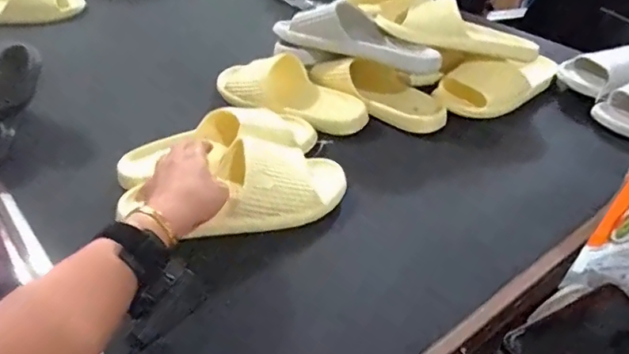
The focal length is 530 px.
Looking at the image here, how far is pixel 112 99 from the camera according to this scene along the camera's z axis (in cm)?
141.7

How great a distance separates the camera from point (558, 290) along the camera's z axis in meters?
0.560

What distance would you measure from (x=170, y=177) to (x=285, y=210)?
13.5 cm

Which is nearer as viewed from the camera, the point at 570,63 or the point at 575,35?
the point at 570,63

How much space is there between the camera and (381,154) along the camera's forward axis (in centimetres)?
70.1

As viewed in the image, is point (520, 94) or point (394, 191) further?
point (520, 94)

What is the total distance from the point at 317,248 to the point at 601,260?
0.303 meters

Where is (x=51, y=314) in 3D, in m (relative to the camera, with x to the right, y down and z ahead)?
(-0.169, 0.088, 0.340)

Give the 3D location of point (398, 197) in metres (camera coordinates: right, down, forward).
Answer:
(0.102, 0.025, 0.640)

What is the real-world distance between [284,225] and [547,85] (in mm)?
512

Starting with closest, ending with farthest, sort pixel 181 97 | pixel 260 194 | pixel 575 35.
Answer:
pixel 260 194
pixel 575 35
pixel 181 97

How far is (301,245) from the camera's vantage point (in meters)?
0.564

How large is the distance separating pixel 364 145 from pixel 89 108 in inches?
37.25

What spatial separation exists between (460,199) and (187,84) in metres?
1.050

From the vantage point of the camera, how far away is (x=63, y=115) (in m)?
1.335

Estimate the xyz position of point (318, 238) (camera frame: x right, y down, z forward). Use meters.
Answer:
(0.004, 0.067, 0.577)

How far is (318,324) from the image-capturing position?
0.505m

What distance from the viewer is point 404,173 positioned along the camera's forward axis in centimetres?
67.3

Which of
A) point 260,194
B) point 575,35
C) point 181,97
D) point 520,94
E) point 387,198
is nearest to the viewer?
point 260,194

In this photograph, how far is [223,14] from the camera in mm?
1408

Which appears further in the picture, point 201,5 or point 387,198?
point 201,5

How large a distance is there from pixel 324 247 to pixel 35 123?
41.9cm

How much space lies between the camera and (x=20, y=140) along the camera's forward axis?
677 millimetres
